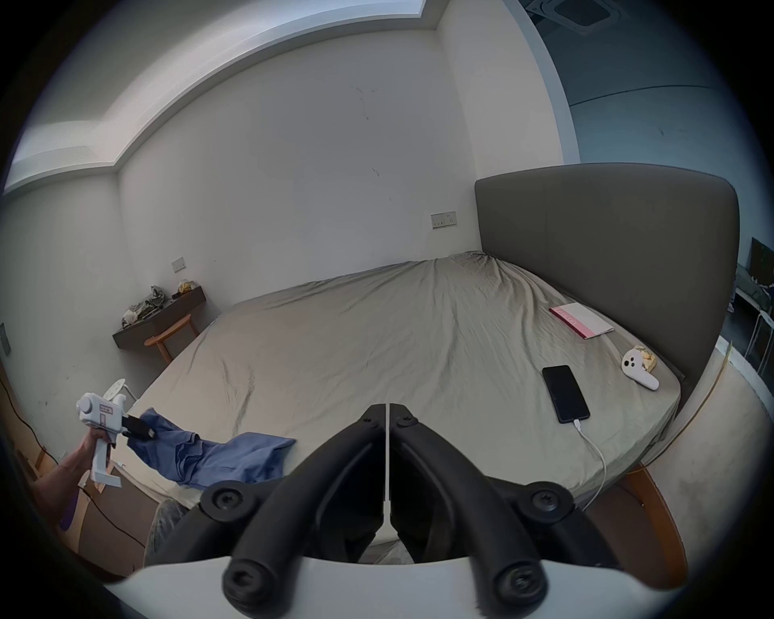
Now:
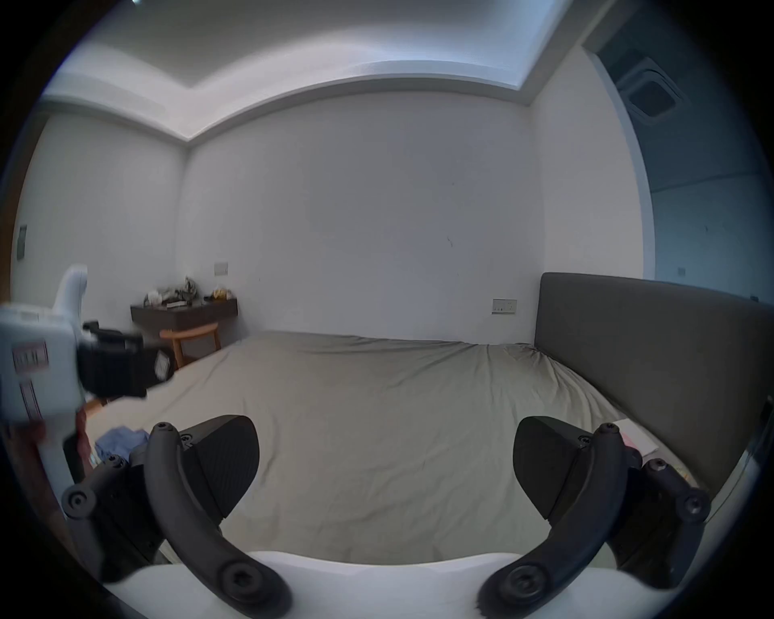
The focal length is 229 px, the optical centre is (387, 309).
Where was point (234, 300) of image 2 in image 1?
[198, 288]
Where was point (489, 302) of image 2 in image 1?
[427, 218]
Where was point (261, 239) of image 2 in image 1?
[205, 224]
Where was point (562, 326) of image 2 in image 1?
[500, 226]
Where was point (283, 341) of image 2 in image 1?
[250, 307]
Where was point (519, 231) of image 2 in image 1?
[443, 147]
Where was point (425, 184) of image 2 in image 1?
[341, 125]
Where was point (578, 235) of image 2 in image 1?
[499, 138]
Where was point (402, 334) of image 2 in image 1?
[353, 268]
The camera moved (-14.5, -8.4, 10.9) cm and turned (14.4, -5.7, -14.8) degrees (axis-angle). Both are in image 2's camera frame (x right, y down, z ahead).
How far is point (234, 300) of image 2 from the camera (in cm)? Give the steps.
Same point in image 1: (198, 288)
Lens distortion: too large to triangulate
Estimated depth ≈ 156.9 cm
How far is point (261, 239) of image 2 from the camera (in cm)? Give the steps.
Same point in image 1: (205, 224)
Lens distortion: too large to triangulate
Estimated depth ≈ 150.8 cm
